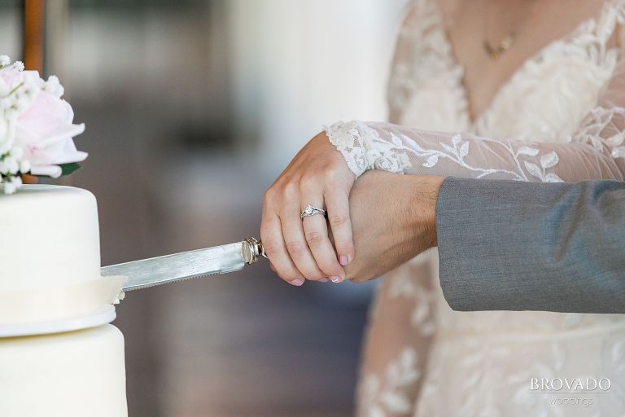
Along the viewing direction, how far away is the pink rose at [48, 134]? Use centimetres. 104.7 cm
Report the depth value at the cake knife. Use centimetres. 120.6 cm
Depth ordering question: pixel [496, 335] in front of pixel [231, 260] relative to the camera? Write 1 for yes and 0 for no. 0
Is the gap between the camera and pixel [2, 168] smaller than 200 cm? Write 1 for yes and 0 for no. 1
Along the viewing direction, how far away is pixel [482, 202]? Use centimetres. 117.4 cm
What is the direct line distance between the pink rose at [48, 134] and the cake knife at [187, 264]? Use centimetres. 22.7 cm
